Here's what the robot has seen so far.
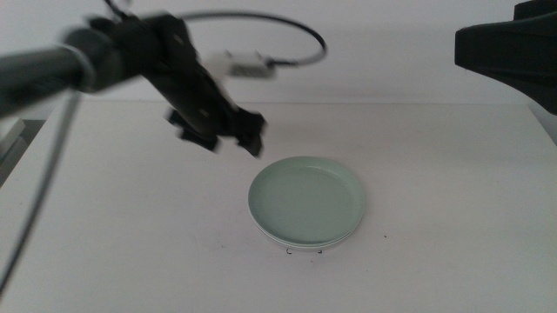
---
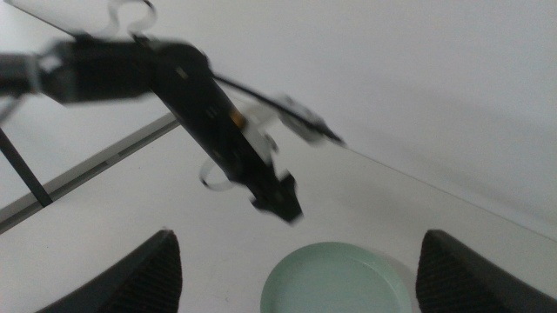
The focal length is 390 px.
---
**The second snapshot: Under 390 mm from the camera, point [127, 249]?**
nope

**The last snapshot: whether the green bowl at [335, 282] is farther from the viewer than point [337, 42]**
nope

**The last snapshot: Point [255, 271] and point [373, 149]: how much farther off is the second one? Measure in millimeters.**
145

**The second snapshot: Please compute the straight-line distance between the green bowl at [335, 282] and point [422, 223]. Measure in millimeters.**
170

